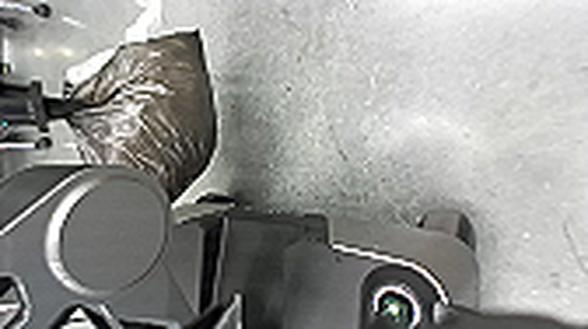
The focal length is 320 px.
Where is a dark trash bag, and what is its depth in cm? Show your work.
Location: (145, 127)
Edge pixels: (78, 137), (211, 108)
Size in the image = √((211 − 78)² + (137 − 108)²) = 136 px
Actual size ≈ 24.3 cm
Depth = focal length × actual size / size in the image = 320 × 24.3 / 136 = 57.2 cm
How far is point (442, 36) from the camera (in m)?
0.589
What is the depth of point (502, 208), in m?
0.547
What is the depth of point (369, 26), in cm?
66.2
